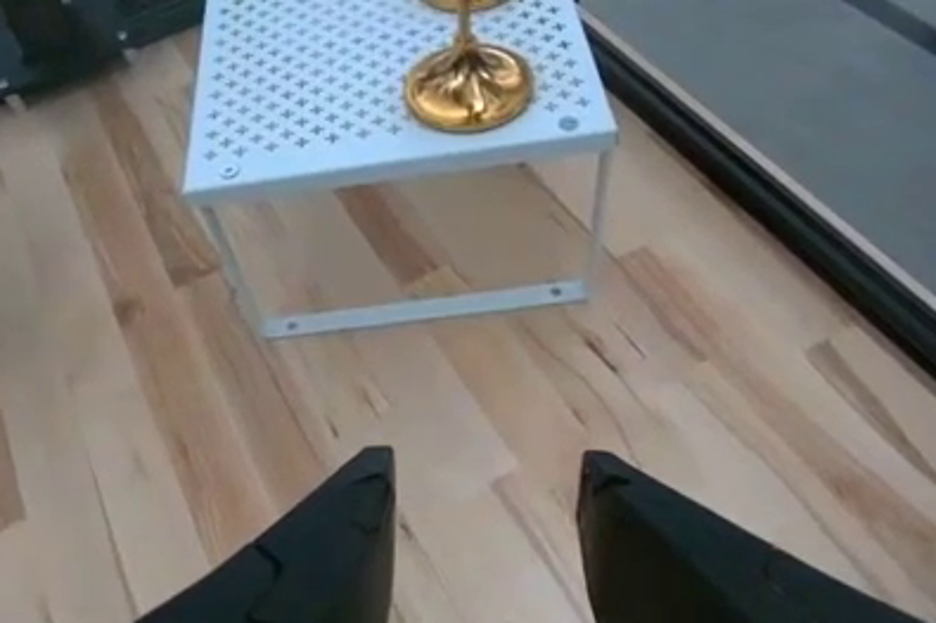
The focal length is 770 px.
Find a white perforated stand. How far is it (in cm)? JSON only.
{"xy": [323, 27], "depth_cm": 44.9}
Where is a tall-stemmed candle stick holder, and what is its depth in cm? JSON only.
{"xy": [470, 86], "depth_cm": 38.6}
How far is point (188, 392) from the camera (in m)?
0.484
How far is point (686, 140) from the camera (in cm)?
54.1
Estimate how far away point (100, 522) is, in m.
0.441
